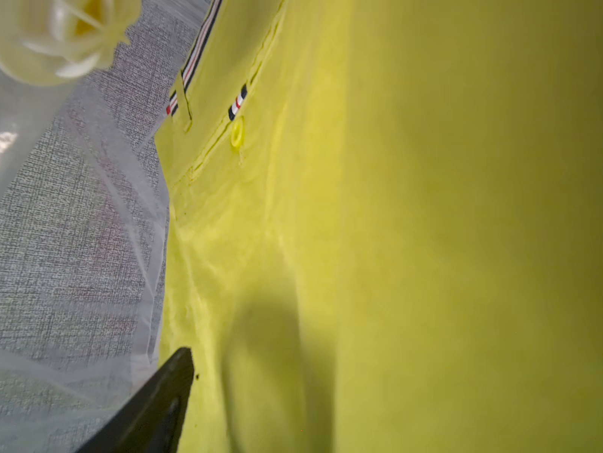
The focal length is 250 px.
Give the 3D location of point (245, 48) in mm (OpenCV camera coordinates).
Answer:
(-28, -82, 122)

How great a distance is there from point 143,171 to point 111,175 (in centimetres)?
5.8

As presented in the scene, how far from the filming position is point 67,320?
0.456m

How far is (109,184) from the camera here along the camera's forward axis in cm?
48.4

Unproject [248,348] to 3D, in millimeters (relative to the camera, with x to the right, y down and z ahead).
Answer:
(-19, 40, 89)

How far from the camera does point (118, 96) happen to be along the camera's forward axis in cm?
48.1

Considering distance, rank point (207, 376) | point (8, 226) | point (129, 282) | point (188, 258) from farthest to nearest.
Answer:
point (129, 282)
point (8, 226)
point (188, 258)
point (207, 376)

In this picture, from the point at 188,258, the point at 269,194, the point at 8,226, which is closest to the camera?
the point at 269,194

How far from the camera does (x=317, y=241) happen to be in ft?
0.211

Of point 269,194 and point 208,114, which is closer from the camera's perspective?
point 269,194

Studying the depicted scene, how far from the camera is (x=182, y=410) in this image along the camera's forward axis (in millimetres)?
80

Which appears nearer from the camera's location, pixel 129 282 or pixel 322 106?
pixel 322 106

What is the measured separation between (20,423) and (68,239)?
0.308 m

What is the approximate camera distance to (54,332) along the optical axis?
445mm

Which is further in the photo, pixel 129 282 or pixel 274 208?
pixel 129 282

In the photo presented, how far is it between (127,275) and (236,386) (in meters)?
0.548

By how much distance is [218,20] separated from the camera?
0.160 metres

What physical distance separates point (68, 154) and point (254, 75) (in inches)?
21.01

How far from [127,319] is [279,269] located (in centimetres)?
59.9

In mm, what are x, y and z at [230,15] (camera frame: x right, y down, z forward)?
(-43, -116, 145)

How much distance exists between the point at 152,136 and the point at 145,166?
6.3 cm

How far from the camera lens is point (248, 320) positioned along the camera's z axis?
9.0cm

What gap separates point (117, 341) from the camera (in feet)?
1.675
